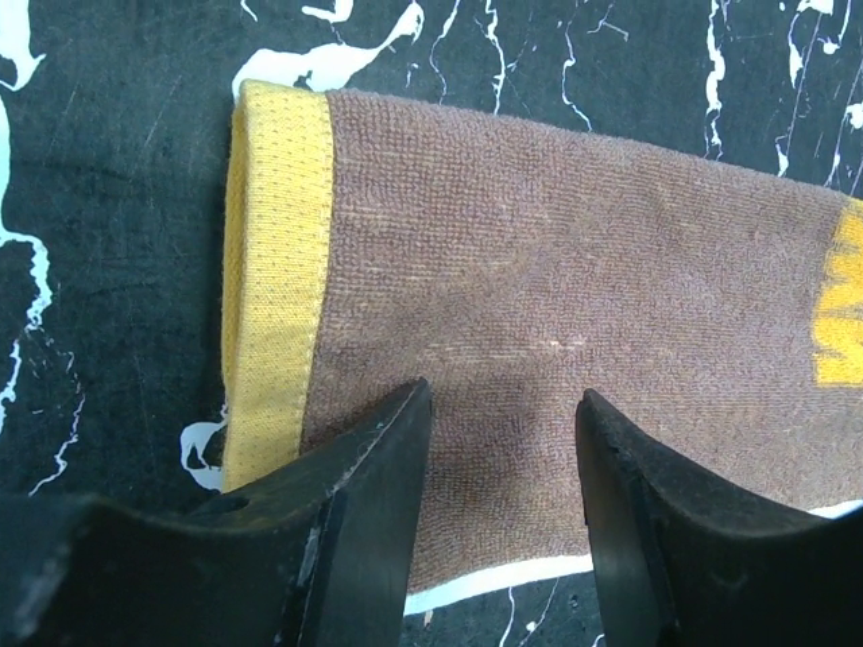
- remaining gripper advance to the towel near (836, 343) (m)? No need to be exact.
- 0.05 m along the approach axis.
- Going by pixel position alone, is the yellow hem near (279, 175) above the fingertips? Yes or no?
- Yes.
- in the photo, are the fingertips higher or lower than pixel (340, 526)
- In the photo, the fingertips appear higher than pixel (340, 526).
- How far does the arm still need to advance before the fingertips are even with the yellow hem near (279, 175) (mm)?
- Approx. 13 mm.
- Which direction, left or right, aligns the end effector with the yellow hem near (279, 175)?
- That's left.
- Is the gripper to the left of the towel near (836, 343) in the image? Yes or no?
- yes
